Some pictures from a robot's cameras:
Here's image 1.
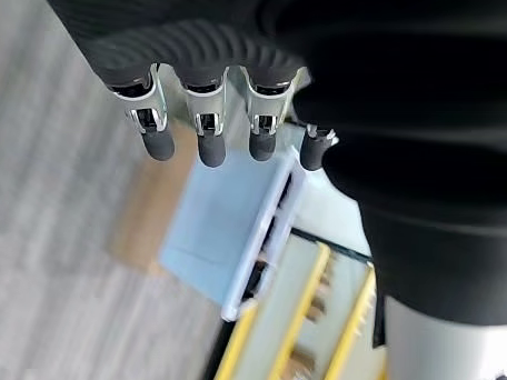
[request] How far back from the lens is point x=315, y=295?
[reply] 2.077 m.
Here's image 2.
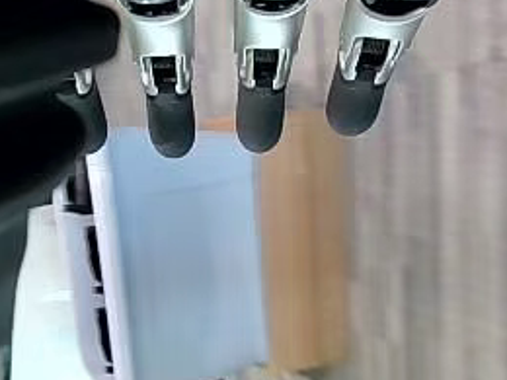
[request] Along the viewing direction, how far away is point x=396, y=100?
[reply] 0.812 m.
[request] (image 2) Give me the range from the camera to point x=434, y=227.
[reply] 0.793 m.
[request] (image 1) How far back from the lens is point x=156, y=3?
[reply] 0.111 m.
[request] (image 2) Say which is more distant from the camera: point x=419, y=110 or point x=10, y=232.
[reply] Point x=419, y=110.
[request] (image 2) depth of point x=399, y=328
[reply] 0.889 m.
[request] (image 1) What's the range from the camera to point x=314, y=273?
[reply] 2.071 m.
